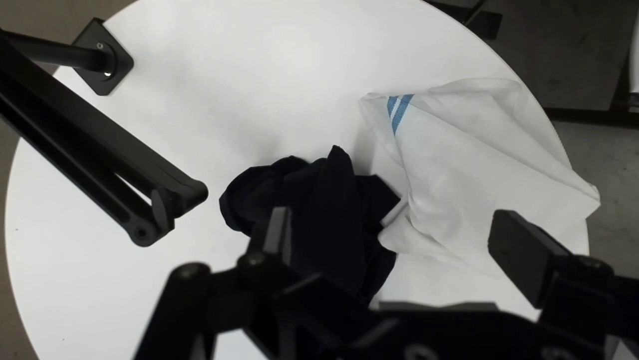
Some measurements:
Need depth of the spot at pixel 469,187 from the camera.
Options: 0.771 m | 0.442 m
0.442 m
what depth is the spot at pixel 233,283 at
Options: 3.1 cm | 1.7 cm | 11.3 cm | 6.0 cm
11.3 cm
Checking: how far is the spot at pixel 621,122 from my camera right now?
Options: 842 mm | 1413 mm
842 mm
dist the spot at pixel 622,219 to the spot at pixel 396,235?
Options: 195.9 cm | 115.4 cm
115.4 cm
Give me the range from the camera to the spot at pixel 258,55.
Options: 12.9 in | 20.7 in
20.7 in
